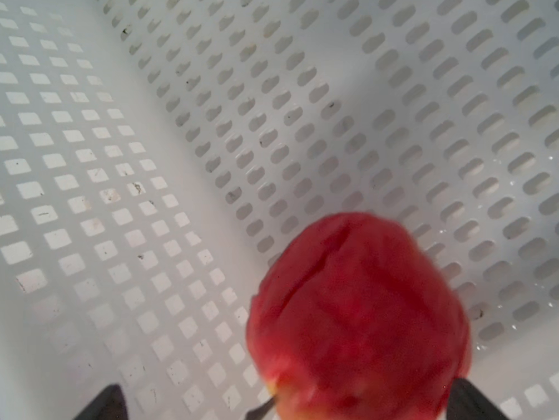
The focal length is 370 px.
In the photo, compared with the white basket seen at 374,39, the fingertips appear lower.
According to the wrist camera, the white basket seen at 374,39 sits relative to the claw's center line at 65 mm up.
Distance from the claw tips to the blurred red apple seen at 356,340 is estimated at 37 mm.
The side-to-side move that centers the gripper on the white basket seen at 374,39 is 44 mm to the right.
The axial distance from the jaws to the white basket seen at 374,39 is 116 mm.
